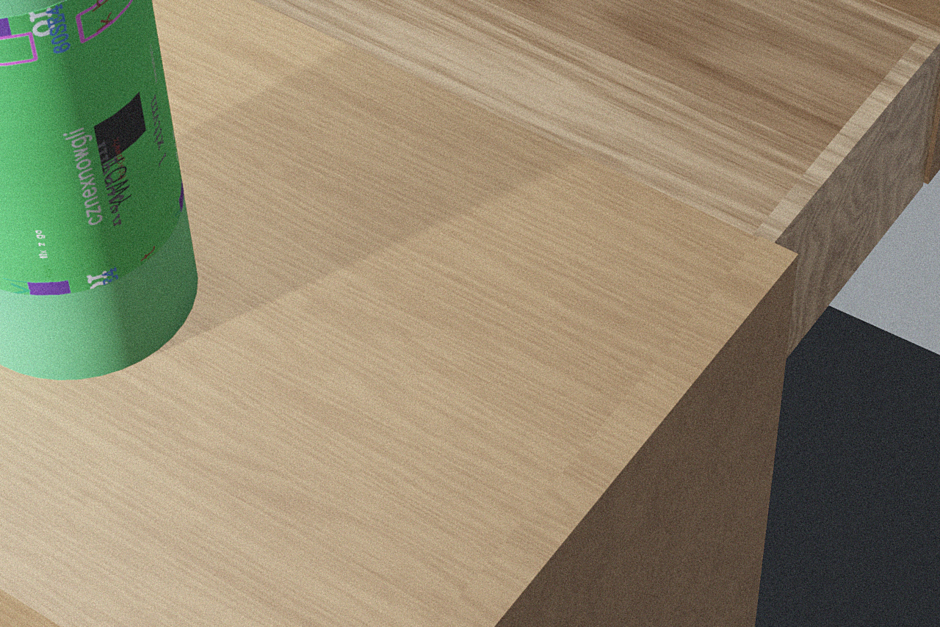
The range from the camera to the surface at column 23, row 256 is seventy centimetres.
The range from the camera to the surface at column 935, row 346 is two hundred forty-six centimetres.
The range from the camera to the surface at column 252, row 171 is eighty centimetres.
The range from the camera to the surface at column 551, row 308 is seventy-five centimetres.
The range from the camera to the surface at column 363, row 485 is seventy-one centimetres.
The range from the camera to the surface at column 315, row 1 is one hundred three centimetres.
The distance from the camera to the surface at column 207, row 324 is seventy-five centimetres.
